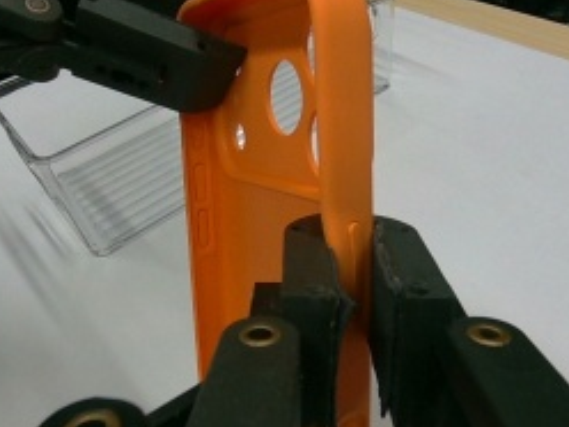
Estimate the distance from the camera to the spot at pixel (482, 297). [millimeters] Just the number.
=> 241
What margin of depth does the spot at pixel (540, 235) have over the spot at pixel (138, 95), in millimeters? Just the number.
=> 143
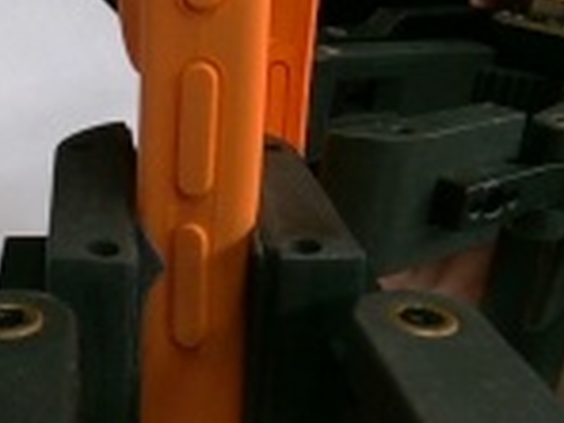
Estimate the distance from the camera to the spot at pixel (348, 280). [millimeters] Just the number.
=> 85
What margin of depth does the spot at pixel (402, 253) have over the spot at pixel (241, 329), in millimeters? Just the number.
=> 48
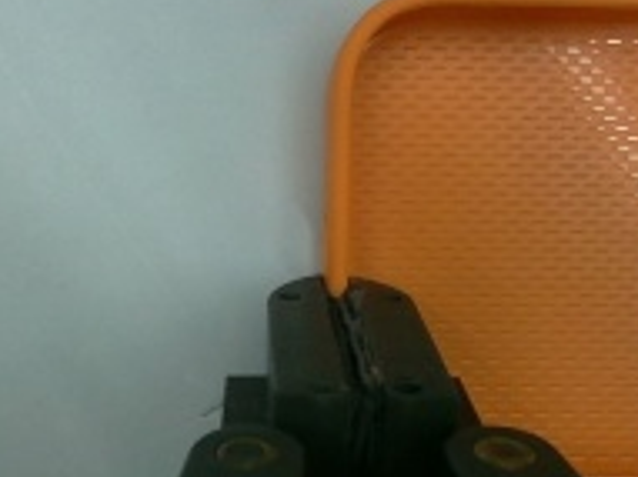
Estimate the distance from the camera to the spot at pixel (562, 381). [millimeters] Just the number.
=> 114
What margin of depth does the spot at pixel (158, 378) have over the spot at pixel (489, 445), in millimeters? Just the number.
=> 40
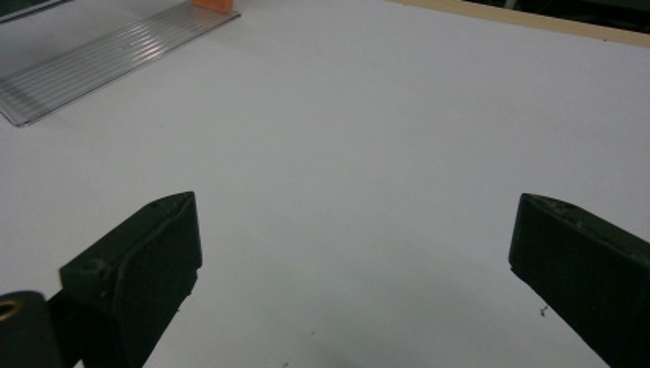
Estimate the distance from the camera to the spot at pixel (338, 330). [millimeters] Just the number.
=> 155
What margin of depth does the spot at pixel (216, 203) have over the spot at pixel (394, 273), in millimeters? Just the number.
=> 35
